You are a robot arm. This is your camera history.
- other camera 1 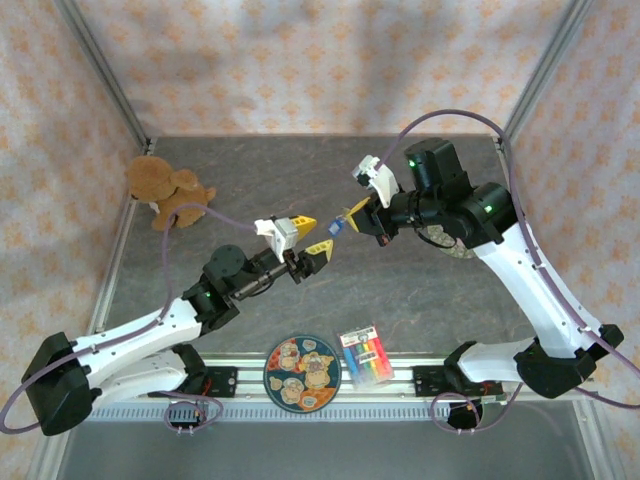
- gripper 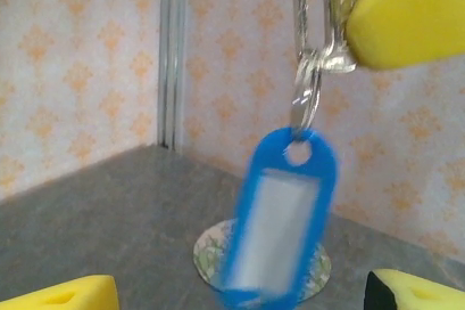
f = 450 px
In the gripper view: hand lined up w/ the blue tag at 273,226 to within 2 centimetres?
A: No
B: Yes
B
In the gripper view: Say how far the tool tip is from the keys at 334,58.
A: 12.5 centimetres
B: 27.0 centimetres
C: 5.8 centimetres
C
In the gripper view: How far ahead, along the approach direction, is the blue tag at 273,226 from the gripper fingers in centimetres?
1.7 centimetres
